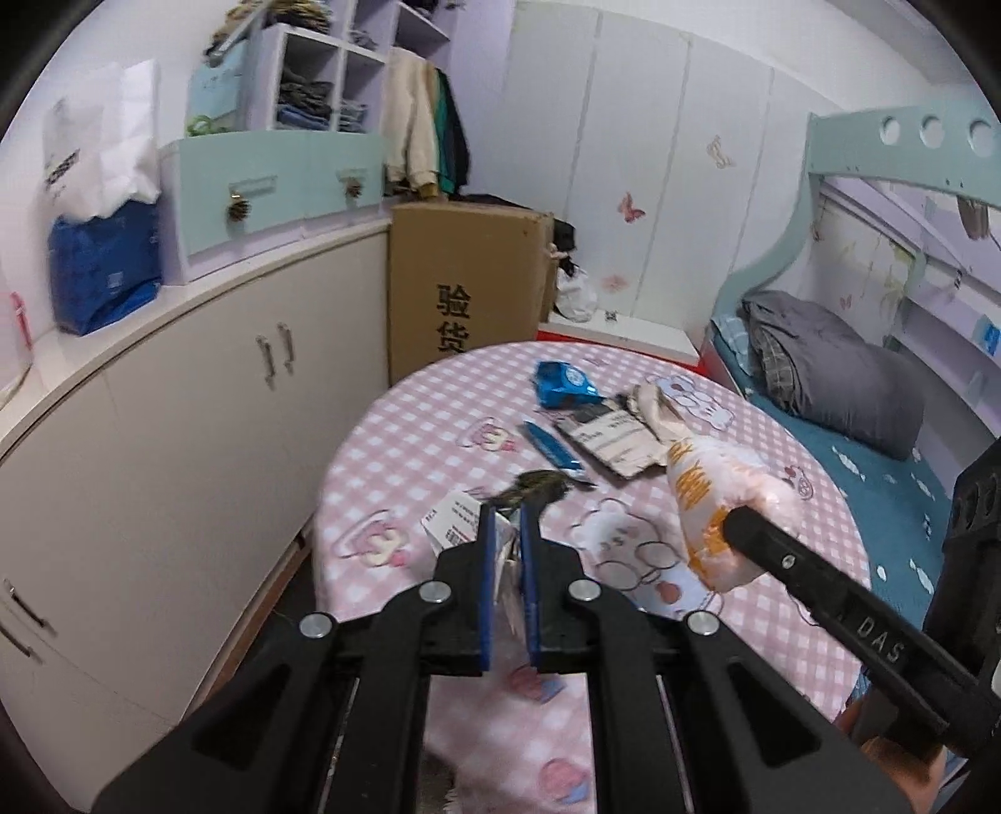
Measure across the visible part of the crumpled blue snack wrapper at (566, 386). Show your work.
Physical size ≈ 6.7 cm
Edges: (534, 386), (594, 386)
Apparent size = 594 − 534 = 60 px
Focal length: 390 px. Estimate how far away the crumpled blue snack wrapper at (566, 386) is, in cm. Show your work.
Distance = focal length × physical size ÷ apparent size = 390 × 6.7 ÷ 60 = 43.5 cm
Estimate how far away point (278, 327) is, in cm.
70.8
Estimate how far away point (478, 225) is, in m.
0.95
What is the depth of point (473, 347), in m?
1.17
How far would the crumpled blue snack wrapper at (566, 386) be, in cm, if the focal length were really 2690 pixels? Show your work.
Distance = focal length × physical size ÷ apparent size = 2690 × 6.7 ÷ 60 = 300.4 cm
